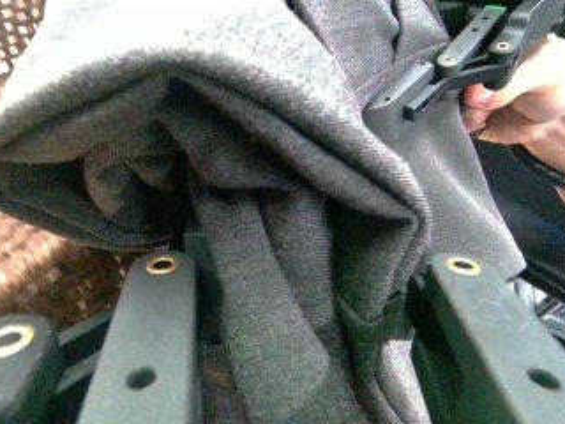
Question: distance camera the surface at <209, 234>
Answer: about 8.0 centimeters

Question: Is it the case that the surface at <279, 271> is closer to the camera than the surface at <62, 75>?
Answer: nope

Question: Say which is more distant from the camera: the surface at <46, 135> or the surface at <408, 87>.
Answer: the surface at <408, 87>

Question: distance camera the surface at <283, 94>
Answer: about 6.2 centimeters

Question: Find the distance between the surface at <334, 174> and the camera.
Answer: about 6.8 centimeters

